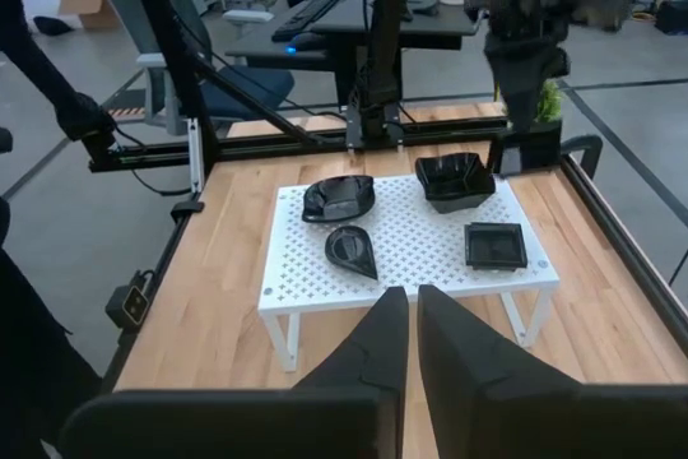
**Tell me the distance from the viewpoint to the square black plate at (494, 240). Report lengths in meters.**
About 0.459 m.

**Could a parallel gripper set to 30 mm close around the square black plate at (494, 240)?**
No.

